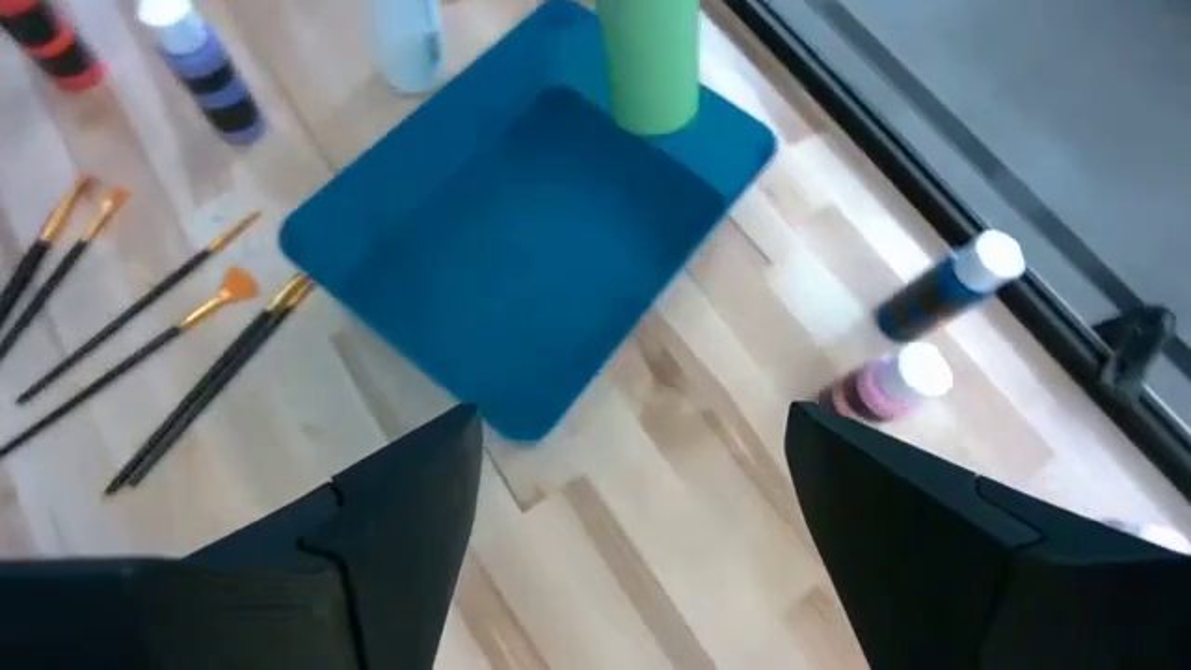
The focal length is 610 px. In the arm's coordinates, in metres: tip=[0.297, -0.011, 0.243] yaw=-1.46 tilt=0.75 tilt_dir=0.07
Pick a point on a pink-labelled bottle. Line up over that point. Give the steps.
Pink-labelled bottle: pixel (907, 378)
Where the gripper would land: (594, 532)
Offset right in the image ≈ 0.149 m
Offset up in the image ≈ 0.066 m
Image right, in the arm's axes = (cos(yaw), sin(yaw)) = (cos(-1.46), sin(-1.46)) = (0.111, -0.994)
Image up, in the arm's axes = (-sin(yaw), cos(yaw)) = (0.994, 0.111)
Move = offset right × image right + offset up × image up = 0.149 × (0.111, -0.994) + 0.066 × (0.994, 0.111) = (0.082, -0.141) m
Target = tip + move = (0.297, -0.011) + (0.082, -0.141) = (0.379, -0.152) m
Length of the move = √(0.082² + (-0.141)²) = 0.163 m
Lined up already (within 0.02 m)? 0.163 ≥ 0.02, so no
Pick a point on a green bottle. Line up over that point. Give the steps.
Green bottle: pixel (663, 28)
Where the gripper would land: (594, 532)
Offset right in the image ≈ 0.026 m
Offset up in the image ≈ 0.212 m
Image right, in the arm's axes = (cos(yaw), sin(yaw)) = (cos(-1.46), sin(-1.46)) = (0.111, -0.994)
Image up, in the arm's axes = (-sin(yaw), cos(yaw)) = (0.994, 0.111)
Move = offset right × image right + offset up × image up = 0.026 × (0.111, -0.994) + 0.212 × (0.994, 0.111) = (0.214, -0.002) m
Target = tip + move = (0.297, -0.011) + (0.214, -0.002) = (0.511, -0.013) m
Length of the move = √(0.214² + (-0.002)²) = 0.214 m
Lined up already (within 0.02 m)? 0.214 ≥ 0.02, so no
